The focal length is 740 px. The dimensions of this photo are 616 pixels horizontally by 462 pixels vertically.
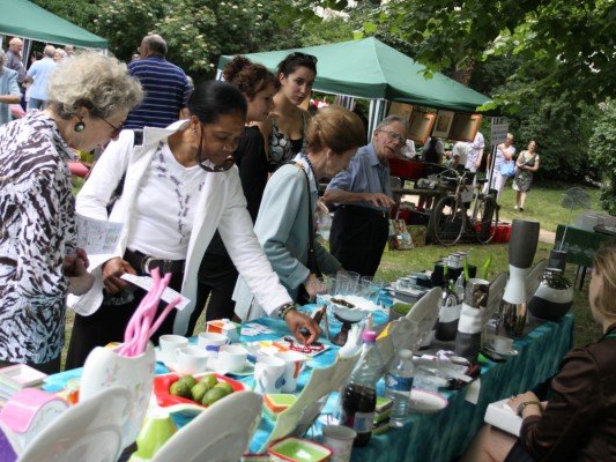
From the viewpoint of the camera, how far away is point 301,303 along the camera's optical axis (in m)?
3.23

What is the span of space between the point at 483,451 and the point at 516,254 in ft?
2.67

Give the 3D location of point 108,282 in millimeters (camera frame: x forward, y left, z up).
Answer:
(2264, 613, -158)

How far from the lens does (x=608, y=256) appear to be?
7.35 ft

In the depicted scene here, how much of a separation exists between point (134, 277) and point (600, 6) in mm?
6193

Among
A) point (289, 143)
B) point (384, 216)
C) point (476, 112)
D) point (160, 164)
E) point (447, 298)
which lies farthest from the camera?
point (476, 112)

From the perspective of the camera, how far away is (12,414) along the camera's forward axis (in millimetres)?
1221

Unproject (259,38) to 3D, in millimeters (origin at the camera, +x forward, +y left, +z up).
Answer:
(19821, 1306, 5180)

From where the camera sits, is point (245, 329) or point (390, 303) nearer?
point (245, 329)

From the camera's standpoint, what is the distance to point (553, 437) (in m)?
2.18

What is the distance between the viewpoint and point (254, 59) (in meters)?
9.54

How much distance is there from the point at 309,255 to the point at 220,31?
17.1 meters

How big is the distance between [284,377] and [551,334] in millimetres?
1984

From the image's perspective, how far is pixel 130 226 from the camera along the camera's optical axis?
244 cm

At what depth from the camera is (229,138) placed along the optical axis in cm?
236

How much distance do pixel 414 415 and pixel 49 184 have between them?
3.96 feet

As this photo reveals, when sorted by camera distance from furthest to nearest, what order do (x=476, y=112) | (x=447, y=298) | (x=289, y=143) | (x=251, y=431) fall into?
(x=476, y=112) > (x=289, y=143) > (x=447, y=298) > (x=251, y=431)

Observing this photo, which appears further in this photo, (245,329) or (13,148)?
(245,329)

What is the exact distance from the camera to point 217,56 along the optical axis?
19.3 metres

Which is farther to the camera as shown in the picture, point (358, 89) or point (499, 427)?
point (358, 89)

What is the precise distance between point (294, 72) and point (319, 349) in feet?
6.29

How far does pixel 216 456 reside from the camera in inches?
50.0

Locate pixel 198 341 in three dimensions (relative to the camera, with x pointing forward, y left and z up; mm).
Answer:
(2228, 332, -334)
